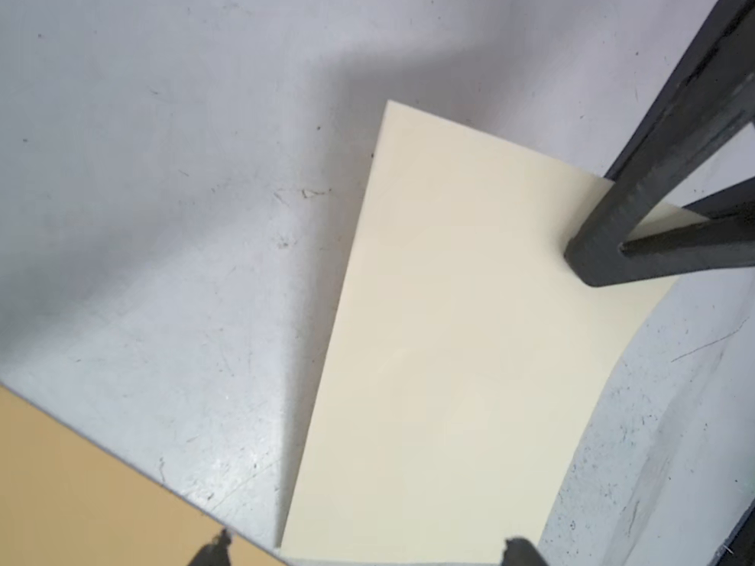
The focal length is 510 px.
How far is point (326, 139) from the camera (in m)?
0.164
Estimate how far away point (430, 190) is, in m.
0.150
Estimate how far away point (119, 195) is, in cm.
13.4
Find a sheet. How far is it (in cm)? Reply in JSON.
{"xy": [474, 343], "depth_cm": 17.5}
